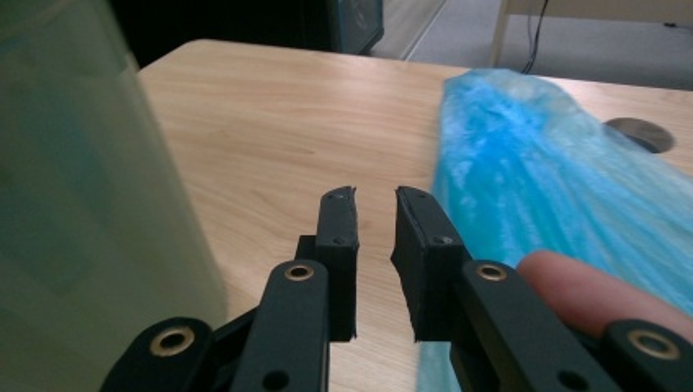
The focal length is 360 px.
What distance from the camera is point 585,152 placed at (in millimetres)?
270

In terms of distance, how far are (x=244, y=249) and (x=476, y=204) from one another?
0.508 feet

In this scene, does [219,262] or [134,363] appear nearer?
[134,363]

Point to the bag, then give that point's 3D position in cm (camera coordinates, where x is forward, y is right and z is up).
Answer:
[556,178], at (24.6, 14.7, 1.2)

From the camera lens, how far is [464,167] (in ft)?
0.796

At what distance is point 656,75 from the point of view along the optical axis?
1538 mm

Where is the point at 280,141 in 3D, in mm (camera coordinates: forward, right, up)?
(324, -59, 50)

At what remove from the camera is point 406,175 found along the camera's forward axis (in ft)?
0.910

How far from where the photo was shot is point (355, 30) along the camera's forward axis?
1608mm

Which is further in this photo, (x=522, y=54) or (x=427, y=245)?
(x=522, y=54)

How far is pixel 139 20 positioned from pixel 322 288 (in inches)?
53.54

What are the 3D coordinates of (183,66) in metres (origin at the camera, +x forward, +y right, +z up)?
(0.460, -0.210, 0.169)

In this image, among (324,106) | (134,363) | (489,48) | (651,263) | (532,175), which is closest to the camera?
(134,363)

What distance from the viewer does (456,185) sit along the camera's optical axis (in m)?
0.234

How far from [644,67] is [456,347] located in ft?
6.881

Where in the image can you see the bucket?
(74, 203)

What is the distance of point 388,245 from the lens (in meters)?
0.232

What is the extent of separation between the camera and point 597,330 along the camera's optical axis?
0.215 ft
